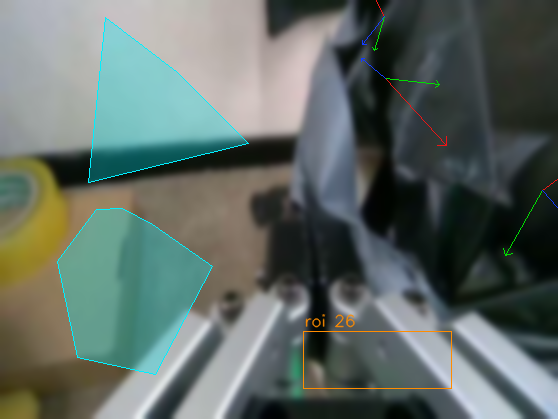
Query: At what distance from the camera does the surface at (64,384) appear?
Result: The camera is 30.2cm from the surface at (64,384).
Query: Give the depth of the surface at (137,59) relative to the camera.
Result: Somewhere near 39.4cm.
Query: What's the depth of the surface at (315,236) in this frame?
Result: Around 11.5cm.
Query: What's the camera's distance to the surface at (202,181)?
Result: The surface at (202,181) sits about 51.1cm away.
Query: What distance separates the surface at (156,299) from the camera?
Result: Around 38.7cm.
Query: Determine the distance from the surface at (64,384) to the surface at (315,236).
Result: Around 34.1cm, point to point.
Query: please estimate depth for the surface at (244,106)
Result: 47.8cm or so.
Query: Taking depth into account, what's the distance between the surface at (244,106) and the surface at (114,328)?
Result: approx 31.2cm
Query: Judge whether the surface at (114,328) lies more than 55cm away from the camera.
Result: No
